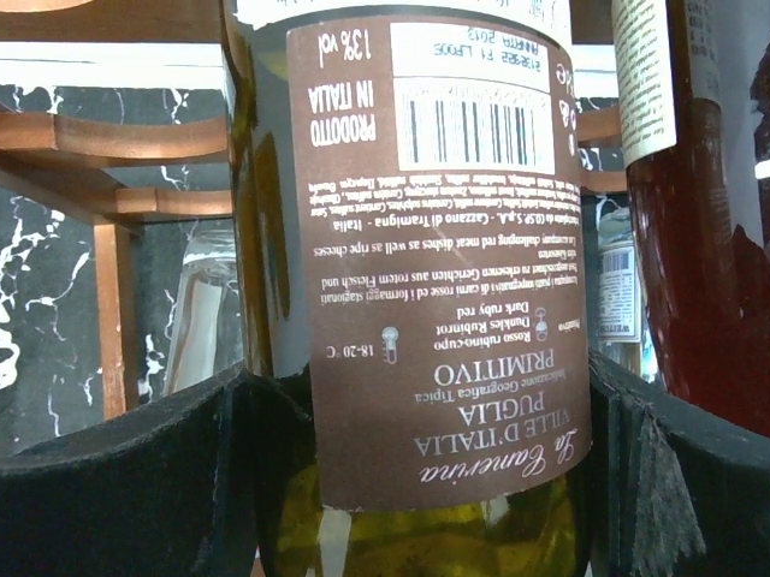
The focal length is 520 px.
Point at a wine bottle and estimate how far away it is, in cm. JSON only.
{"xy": [400, 99], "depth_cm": 8.5}
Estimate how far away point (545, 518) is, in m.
0.10
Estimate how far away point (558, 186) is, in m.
0.10
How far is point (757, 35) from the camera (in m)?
0.11
